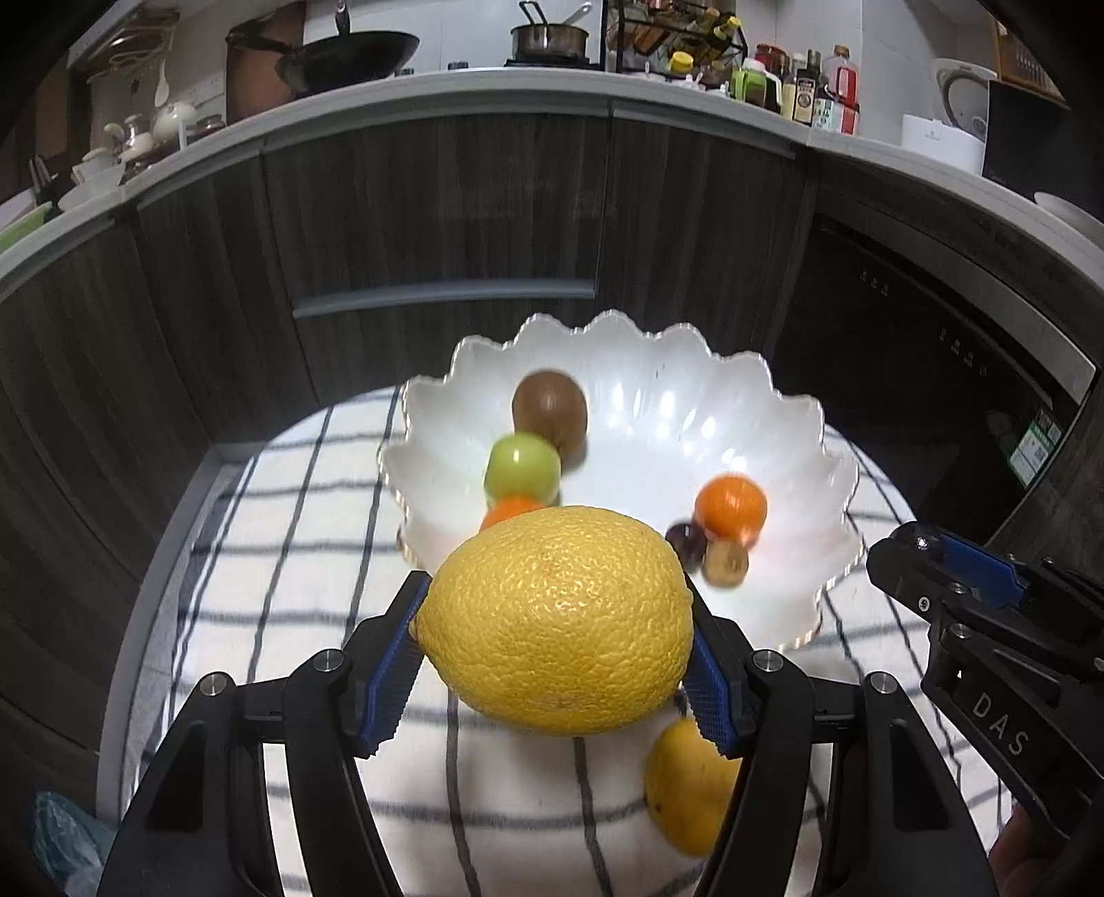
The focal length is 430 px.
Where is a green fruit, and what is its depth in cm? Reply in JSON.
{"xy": [524, 470], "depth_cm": 23.4}
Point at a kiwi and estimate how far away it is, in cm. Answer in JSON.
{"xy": [550, 412], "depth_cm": 26.5}
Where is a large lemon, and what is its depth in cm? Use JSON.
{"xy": [555, 617], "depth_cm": 7.3}
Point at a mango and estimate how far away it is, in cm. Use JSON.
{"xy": [690, 784], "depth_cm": 13.4}
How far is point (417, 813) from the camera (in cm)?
14.2
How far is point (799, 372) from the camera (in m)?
0.719
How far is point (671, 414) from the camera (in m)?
0.331
